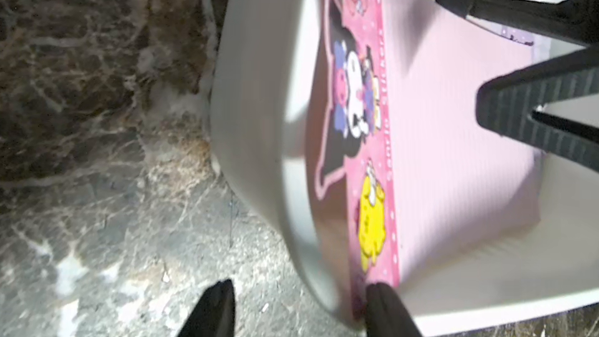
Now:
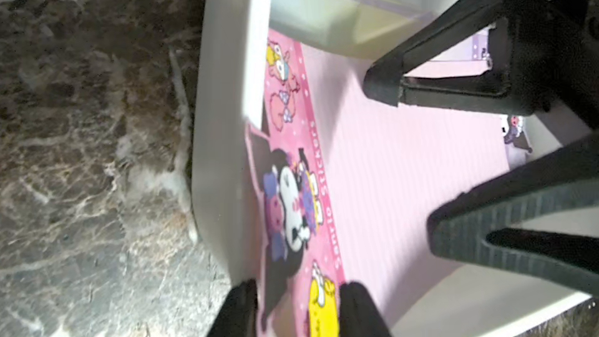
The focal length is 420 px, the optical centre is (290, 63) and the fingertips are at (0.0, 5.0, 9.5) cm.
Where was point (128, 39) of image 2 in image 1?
out of view
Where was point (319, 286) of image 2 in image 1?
[371, 186]
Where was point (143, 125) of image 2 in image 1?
[167, 38]
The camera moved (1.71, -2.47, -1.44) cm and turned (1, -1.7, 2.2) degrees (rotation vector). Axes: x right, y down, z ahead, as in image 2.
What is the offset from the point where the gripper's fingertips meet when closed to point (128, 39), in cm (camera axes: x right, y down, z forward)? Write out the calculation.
Match in image 1: out of view, so can't triangulate
Depth by eye: about 15.0 cm
Right of the camera = (x - centre x) * depth / focal length = (128 - 290) * 15.0 / 420 = -5.8 cm
Down from the camera = (y - centre y) * depth / focal length = (39 - 63) * 15.0 / 420 = -0.9 cm
Offset = (right, down, depth) - fingertips = (-5.8, -0.9, 15.0) - (0.0, 5.0, 9.5) = (-5.8, -5.9, 5.5) cm
Is that point where the fingertips would close? no
